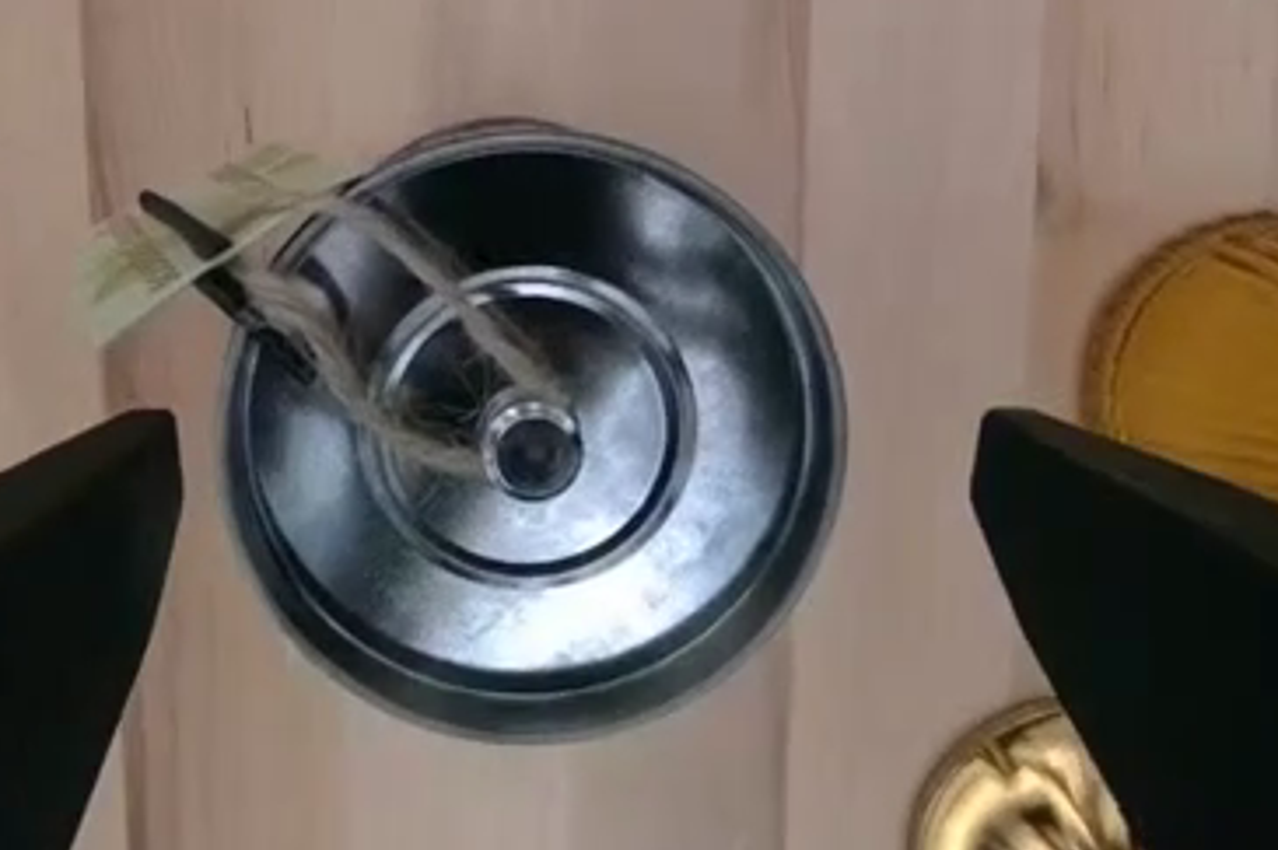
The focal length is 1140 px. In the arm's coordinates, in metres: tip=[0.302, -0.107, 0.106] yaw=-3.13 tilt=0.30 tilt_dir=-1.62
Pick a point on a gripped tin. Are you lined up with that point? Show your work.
Gripped tin: at (526, 599)
Spot straight below the gripper: (571, 431)
Gap right in the image ~ -0.005 m
Gap up in the image ~ -0.021 m
Image right, in the arm's axes = (cos(yaw), sin(yaw)) = (cos(-3.13), sin(-3.13)) = (-1.000, -0.012)
Image up, in the arm's axes = (-sin(yaw), cos(yaw)) = (0.012, -1.000)
Move = gap right * image right + gap up * image up = -0.005 * (-1.000, -0.012) + (-0.021) * (0.012, -1.000) = (0.005, 0.021) m
Goal = tip + move = (0.302, -0.107) + (0.005, 0.021) = (0.307, -0.086) m
Length of the move = sqrt(0.005**2 + 0.021**2) = 0.022 m
Lined up (within 0.02 m)? 0.022 >= 0.02, so no
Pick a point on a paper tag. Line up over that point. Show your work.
Paper tag: at (138, 264)
Spot straight below the gripper: (571, 431)
Gap right in the image ~ -0.051 m
Gap up in the image ~ 0.020 m
Image right, in the arm's axes = (cos(yaw), sin(yaw)) = (cos(-3.13), sin(-3.13)) = (-1.000, -0.012)
Image up, in the arm's axes = (-sin(yaw), cos(yaw)) = (0.012, -1.000)
Move = gap right * image right + gap up * image up = -0.051 * (-1.000, -0.012) + 0.020 * (0.012, -1.000) = (0.051, -0.019) m
Goal = tip + move = (0.302, -0.107) + (0.051, -0.019) = (0.353, -0.126) m
Length of the move = sqrt(0.051**2 + (-0.019)**2) = 0.054 m
Lined up before moving (within 0.02 m)? 0.054 >= 0.02, so no
